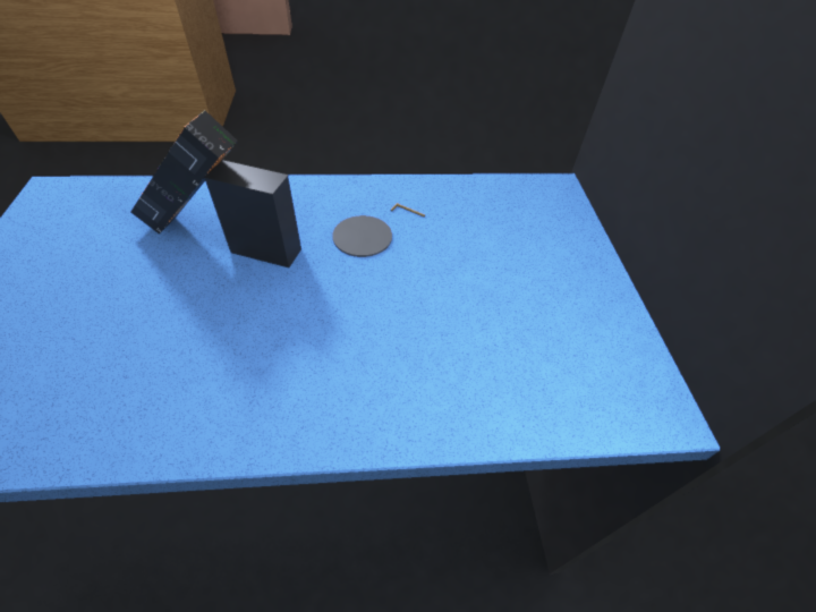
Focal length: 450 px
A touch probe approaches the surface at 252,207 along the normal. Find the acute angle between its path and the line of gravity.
~90 deg

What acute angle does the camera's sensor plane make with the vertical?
~50 deg

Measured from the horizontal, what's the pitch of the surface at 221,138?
~43 deg

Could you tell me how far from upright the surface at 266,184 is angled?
~90 deg

